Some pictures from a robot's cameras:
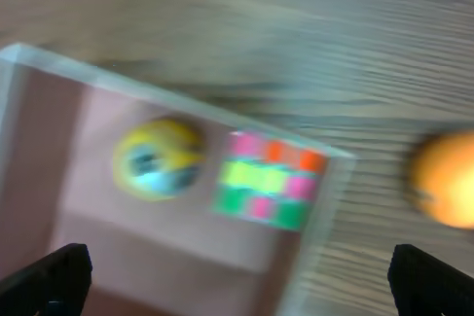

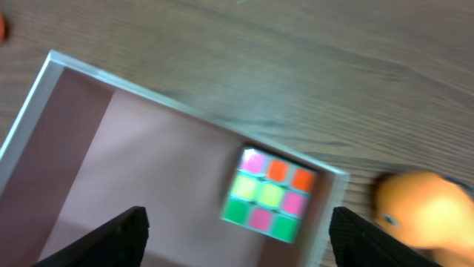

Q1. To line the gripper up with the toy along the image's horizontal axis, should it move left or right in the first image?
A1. left

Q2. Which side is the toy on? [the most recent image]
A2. right

